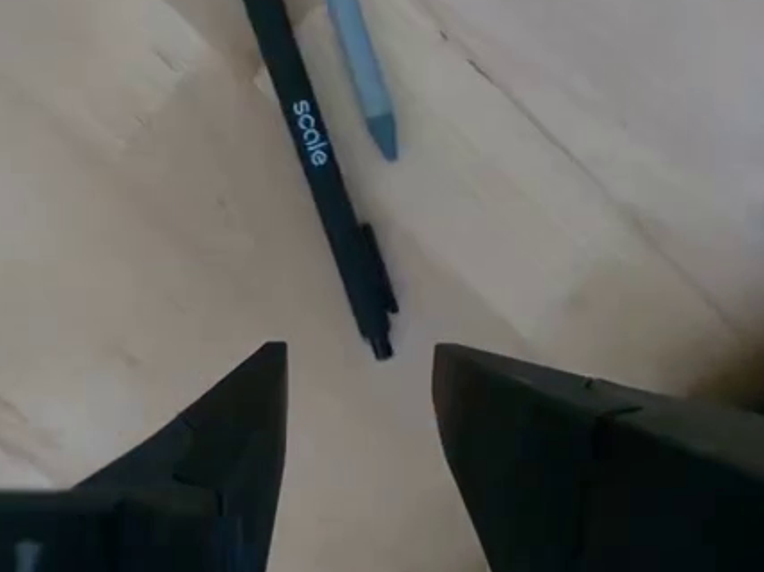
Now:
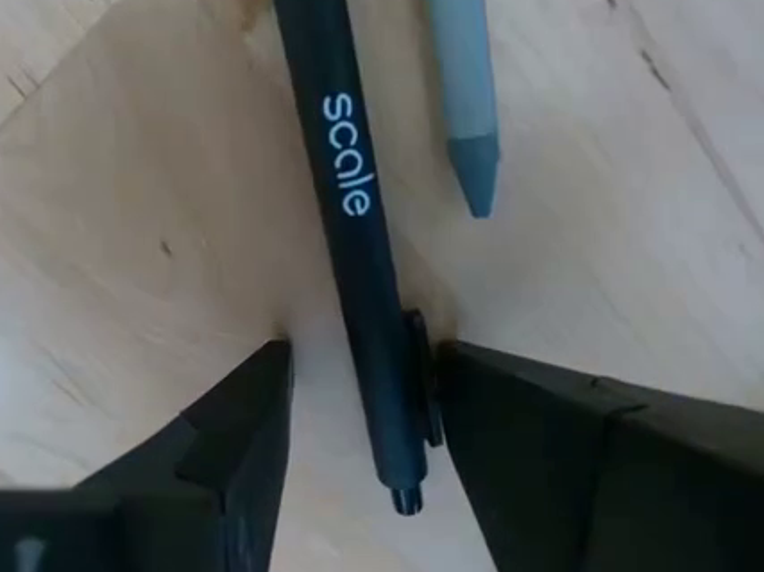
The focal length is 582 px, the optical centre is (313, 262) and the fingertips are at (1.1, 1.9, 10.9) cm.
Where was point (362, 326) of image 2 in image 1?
[330, 229]
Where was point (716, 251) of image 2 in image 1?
[549, 174]
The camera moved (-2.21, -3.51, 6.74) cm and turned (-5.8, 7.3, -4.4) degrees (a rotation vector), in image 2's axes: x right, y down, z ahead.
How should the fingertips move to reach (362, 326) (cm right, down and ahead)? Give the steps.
Match in image 1: (330, 229)
Lens distortion: small
Without the rotation = (330, 229) rotated by (5.8, -7.3, 4.4) degrees = (260, 168)
Parallax in y = 168 - 326 = -158 px
Pixels from centre = 168 - 262 = -94 px
Depth = (focal length * move down - pixels from centre * move ahead) / parallax = (582 * (-3.51) - (-94) * 6.74) / (-158) = (-2042.82 - (-633.56)) / (-158) = -1409.26 / (-158) = 8.9 cm
Right of the camera = (x - centre x) * depth / focal length = (362 - 313) * 8.9 / 582 = 0.7 cm
Down from the camera = (y - centre y) * depth / focal length = (326 - 262) * 8.9 / 582 = 1.0 cm
Offset = (right, down, depth) - fingertips = (0.7, 1.0, 8.9) - (1.1, 1.9, 10.9) = (-0.4, -0.9, -2.0) cm
If I closed now, would that point be between the fingertips? maybe
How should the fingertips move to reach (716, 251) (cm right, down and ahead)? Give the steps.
Match in image 1: (549, 174)
Lens distortion: small
Without the rotation = (549, 174) rotated by (5.8, -7.3, 4.4) degrees = (478, 133)
Parallax in x = 478 - 716 = -238 px
Pixels from centre = 478 - 313 = 165 px
Depth = (focal length * move right - pixels from centre * move ahead) / parallax = (582 * (-2.21) - 165 * 6.74) / (-238) = (-1286.22 - 1112.1) / (-238) = -2398.32 / (-238) = 10.1 cm
Right of the camera = (x - centre x) * depth / focal length = (716 - 313) * 10.1 / 582 = 7.0 cm
Down from the camera = (y - centre y) * depth / focal length = (251 - 262) * 10.1 / 582 = -0.2 cm
Offset = (right, down, depth) - fingertips = (7.0, -0.2, 10.1) - (1.1, 1.9, 10.9) = (5.9, -2.1, -0.8) cm
If I closed now, would that point be between the fingertips? no
